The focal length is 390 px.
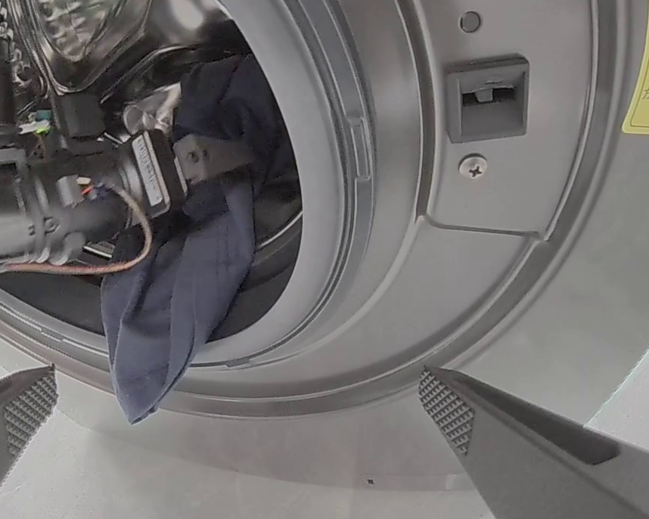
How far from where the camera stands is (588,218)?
0.384ft

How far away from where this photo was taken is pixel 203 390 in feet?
0.919

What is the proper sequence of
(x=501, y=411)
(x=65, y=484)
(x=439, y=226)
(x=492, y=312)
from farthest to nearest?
(x=65, y=484), (x=492, y=312), (x=439, y=226), (x=501, y=411)

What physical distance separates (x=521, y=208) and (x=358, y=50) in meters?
0.071

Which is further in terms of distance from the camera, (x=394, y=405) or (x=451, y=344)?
(x=394, y=405)

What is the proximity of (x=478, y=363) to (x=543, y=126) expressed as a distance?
0.406 ft

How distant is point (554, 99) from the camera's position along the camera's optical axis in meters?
0.092

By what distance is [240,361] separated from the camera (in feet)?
0.740

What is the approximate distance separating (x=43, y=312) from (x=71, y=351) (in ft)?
0.145

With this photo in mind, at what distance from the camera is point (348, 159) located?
4.41 inches

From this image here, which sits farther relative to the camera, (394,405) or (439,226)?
(394,405)

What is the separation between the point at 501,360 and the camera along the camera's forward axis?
186mm

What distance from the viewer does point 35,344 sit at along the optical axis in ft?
0.961

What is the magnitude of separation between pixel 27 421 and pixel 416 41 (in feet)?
0.436

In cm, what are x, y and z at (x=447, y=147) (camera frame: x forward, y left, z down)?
(10.8, -3.5, -3.0)

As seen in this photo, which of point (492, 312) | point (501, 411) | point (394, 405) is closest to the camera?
point (501, 411)

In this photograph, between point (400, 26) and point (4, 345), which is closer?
point (400, 26)

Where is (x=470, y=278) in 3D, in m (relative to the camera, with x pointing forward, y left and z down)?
(0.149, -0.054, 0.008)

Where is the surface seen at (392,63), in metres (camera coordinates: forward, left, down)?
(0.090, -0.018, -0.047)

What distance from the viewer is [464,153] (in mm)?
109

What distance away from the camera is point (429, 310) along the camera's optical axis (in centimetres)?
16.7

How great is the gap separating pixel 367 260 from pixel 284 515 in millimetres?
443
